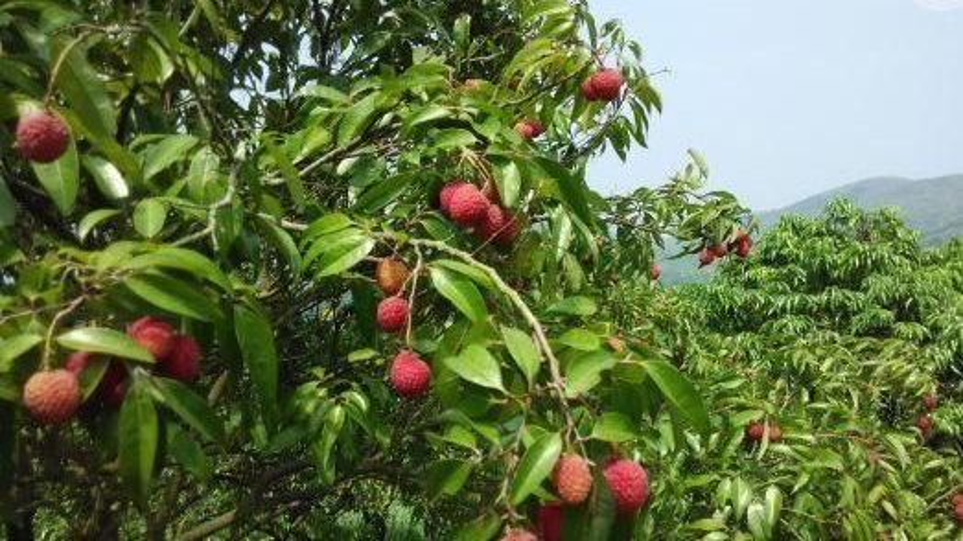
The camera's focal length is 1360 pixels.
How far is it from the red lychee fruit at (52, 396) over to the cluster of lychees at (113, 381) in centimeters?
7
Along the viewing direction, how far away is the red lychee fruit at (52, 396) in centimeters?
76
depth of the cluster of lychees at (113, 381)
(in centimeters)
82
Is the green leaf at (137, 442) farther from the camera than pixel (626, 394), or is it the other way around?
pixel (626, 394)
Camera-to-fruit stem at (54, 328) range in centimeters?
79
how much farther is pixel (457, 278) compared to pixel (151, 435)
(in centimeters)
20
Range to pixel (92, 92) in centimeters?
89
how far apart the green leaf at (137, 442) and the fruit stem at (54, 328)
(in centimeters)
8
